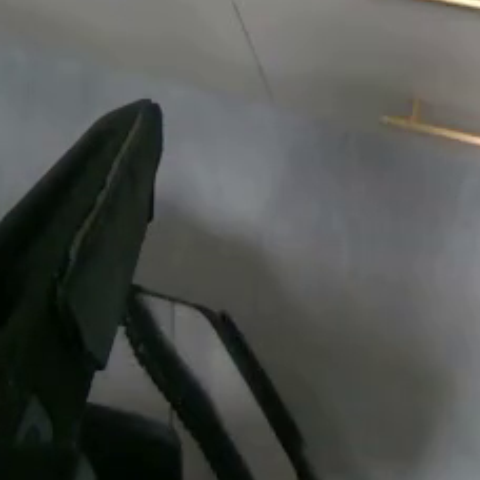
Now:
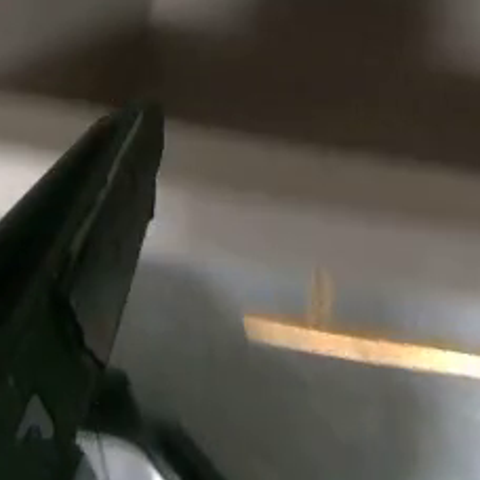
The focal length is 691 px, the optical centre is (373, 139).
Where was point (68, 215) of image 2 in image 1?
on the gripper
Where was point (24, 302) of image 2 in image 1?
on the gripper
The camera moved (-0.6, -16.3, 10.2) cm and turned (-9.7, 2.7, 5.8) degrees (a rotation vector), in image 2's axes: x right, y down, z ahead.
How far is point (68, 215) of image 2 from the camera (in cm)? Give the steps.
Same point in image 1: it moves with the camera, so can't triangulate
Depth ≈ 9.2 cm
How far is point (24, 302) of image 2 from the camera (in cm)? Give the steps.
Same point in image 1: it moves with the camera, so can't triangulate
Depth ≈ 7.8 cm
